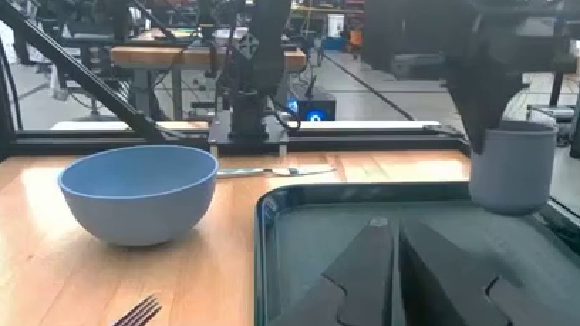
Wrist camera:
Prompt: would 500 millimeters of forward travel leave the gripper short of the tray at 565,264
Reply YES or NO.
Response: NO

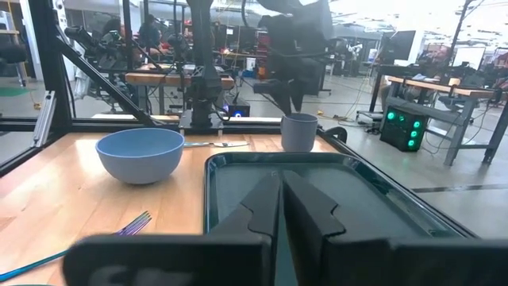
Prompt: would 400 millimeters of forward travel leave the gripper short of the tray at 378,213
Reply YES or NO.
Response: NO

